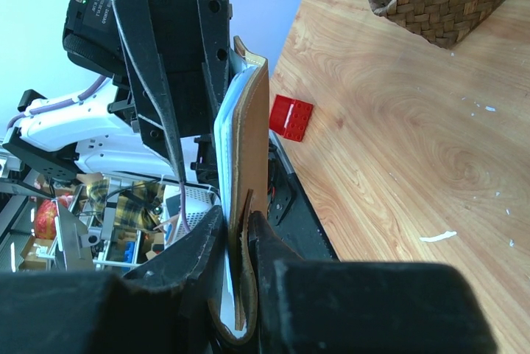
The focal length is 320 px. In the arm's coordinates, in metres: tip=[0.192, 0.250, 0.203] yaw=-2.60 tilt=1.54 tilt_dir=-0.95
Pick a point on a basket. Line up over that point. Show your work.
Basket: at (442, 20)
Spot straight below the gripper: (499, 266)
Gap right in the image ≈ 0.060 m, ignoring height (the point only appears left of the landing spot because of the viewpoint)
Gap up in the image ≈ 0.180 m
Image right, in the arm's axes = (cos(yaw), sin(yaw)) = (cos(-2.60), sin(-2.60)) = (-0.857, -0.516)
Image up, in the arm's axes = (-sin(yaw), cos(yaw)) = (0.516, -0.857)
Move = gap right × image right + gap up × image up = 0.060 × (-0.857, -0.516) + 0.180 × (0.516, -0.857) = (0.041, -0.185) m
Target = tip + move = (0.192, 0.250) + (0.041, -0.185) = (0.233, 0.065) m
Length of the move = √(0.041² + (-0.185)²) = 0.189 m
Lined up to begin with (within 0.02 m)? 0.189 ≥ 0.02, so no
